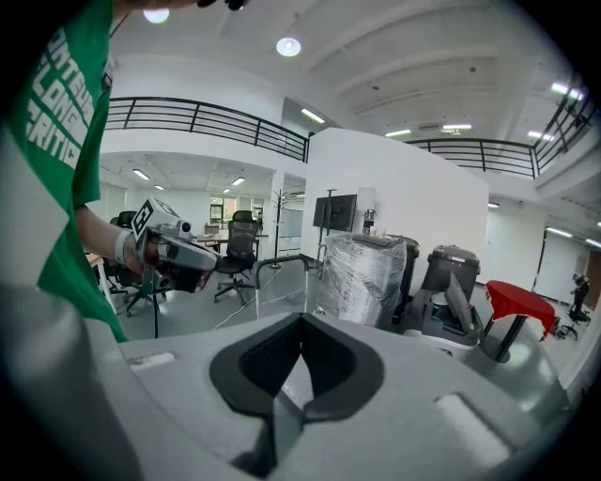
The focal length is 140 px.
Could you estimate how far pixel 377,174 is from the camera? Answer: The depth is 2339 millimetres.
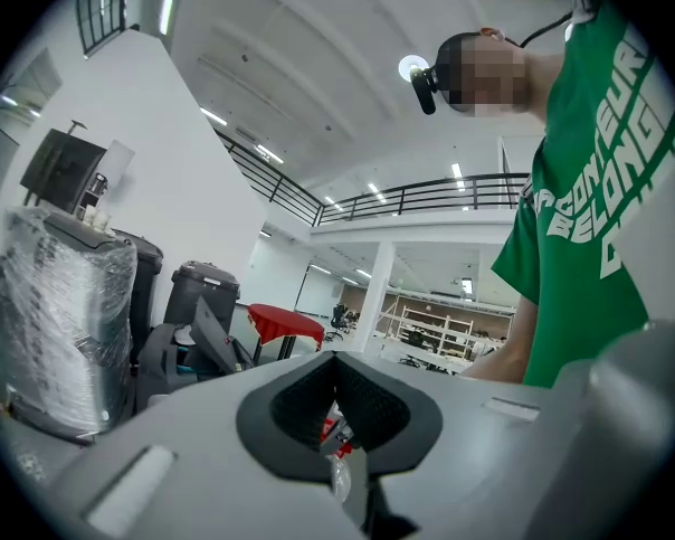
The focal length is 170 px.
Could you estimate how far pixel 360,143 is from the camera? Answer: The depth is 4752 millimetres.
